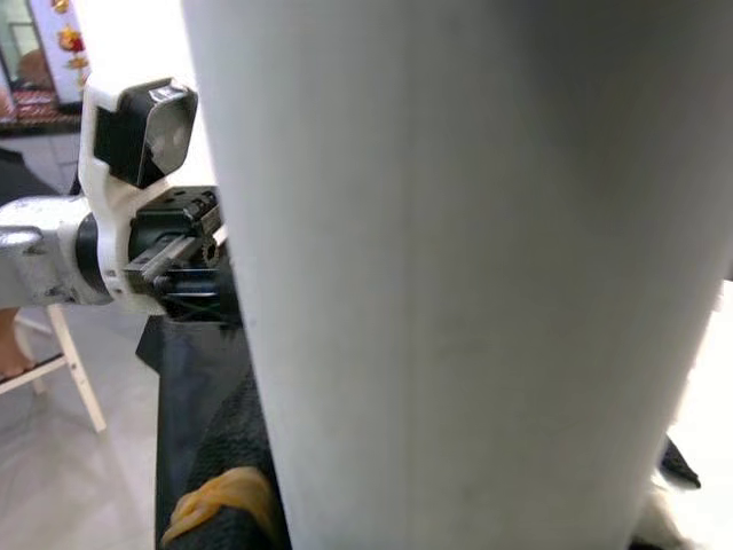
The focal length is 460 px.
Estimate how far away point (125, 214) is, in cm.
18.6
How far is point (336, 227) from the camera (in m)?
0.046
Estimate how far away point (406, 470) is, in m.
0.056
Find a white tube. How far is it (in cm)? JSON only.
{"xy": [477, 194], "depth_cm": 4.2}
